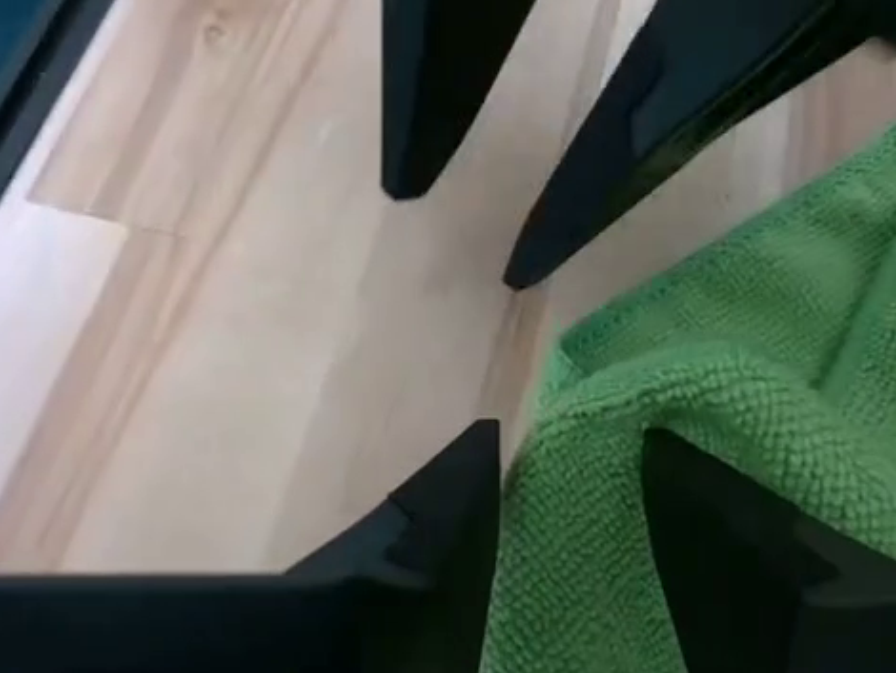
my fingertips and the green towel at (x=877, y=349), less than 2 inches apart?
no

